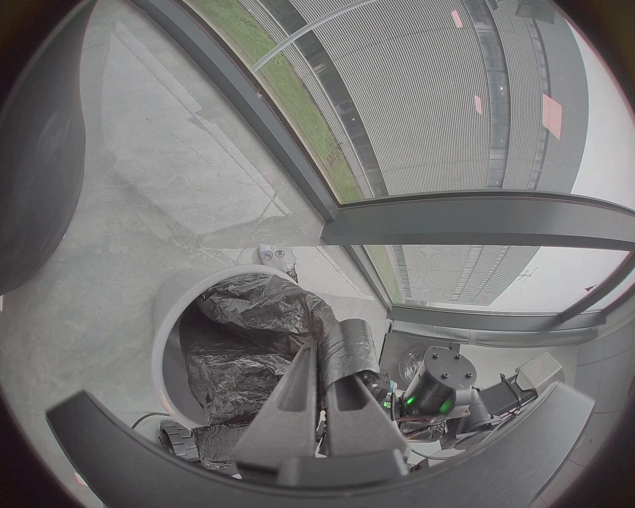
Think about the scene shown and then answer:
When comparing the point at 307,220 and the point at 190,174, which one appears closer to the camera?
the point at 190,174

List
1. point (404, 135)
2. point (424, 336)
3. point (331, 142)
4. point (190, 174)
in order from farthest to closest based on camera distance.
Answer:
point (424, 336) → point (331, 142) → point (404, 135) → point (190, 174)

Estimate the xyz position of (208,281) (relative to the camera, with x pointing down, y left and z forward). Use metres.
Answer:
(0.024, 0.099, 0.140)

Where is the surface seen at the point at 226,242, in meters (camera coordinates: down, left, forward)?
(-0.029, 0.219, 0.381)

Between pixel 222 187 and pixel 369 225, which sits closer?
pixel 222 187

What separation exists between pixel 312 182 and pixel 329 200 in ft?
0.38

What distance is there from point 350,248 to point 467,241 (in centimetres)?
52.0

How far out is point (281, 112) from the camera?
41.9cm

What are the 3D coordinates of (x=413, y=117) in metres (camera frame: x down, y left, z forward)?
(-0.345, -0.241, 0.325)

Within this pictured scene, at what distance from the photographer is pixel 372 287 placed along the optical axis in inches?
48.57

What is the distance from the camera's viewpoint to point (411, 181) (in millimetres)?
496

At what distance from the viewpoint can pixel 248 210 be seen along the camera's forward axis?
0.43 m

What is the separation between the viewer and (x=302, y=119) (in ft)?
1.42

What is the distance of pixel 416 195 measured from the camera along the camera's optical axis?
528mm

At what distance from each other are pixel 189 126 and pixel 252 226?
0.29 metres

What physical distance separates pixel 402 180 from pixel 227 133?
54.0cm

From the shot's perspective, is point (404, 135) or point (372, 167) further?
point (372, 167)

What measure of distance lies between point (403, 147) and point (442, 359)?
1.677 feet

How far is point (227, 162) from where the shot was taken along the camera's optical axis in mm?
366

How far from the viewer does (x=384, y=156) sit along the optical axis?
1.502 ft

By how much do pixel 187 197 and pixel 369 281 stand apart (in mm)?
1106

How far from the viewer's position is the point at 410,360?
1498 millimetres

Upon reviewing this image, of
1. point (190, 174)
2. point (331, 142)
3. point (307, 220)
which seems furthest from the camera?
point (307, 220)
